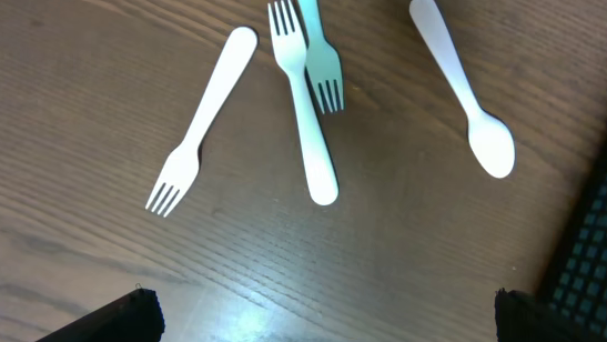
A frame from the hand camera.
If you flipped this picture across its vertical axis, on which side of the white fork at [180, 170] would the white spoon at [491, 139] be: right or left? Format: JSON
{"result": "left"}
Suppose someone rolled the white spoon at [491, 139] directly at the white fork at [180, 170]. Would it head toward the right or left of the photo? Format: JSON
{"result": "left"}
